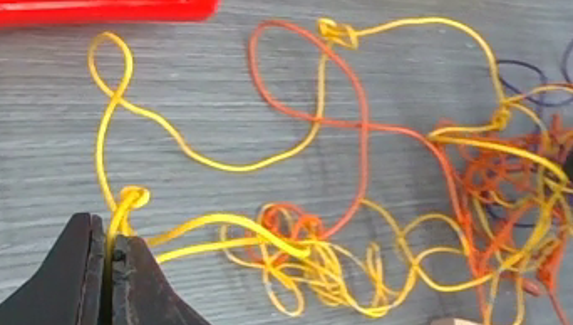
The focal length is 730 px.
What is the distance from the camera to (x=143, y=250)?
12.5cm

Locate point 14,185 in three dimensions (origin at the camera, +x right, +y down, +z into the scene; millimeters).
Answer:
(-98, 8, 249)

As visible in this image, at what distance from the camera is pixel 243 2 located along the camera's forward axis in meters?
0.347

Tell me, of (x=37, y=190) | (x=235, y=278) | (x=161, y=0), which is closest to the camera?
(x=37, y=190)

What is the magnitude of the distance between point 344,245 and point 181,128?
0.093 m

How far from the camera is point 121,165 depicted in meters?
0.279

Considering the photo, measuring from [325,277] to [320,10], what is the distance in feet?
0.449

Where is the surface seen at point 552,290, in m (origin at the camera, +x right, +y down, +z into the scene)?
(0.134, 0.067, 0.415)

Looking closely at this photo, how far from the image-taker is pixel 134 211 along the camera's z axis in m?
0.277

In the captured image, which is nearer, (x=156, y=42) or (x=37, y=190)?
(x=37, y=190)

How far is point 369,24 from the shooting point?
0.398 meters

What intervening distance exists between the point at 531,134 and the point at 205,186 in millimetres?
227

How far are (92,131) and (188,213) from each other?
51mm

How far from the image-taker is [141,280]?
0.108 m

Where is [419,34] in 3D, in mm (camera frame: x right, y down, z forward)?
(70, -70, 420)

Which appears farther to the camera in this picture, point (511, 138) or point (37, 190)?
point (511, 138)

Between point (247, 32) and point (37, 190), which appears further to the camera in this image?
point (247, 32)

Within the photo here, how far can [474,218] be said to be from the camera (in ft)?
1.302

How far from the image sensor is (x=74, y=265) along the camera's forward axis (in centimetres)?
11.3

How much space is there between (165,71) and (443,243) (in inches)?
6.47

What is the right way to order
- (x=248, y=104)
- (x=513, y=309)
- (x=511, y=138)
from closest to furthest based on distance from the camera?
(x=248, y=104) < (x=513, y=309) < (x=511, y=138)

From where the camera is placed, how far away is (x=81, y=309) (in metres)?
0.095

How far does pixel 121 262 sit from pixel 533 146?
0.367 metres
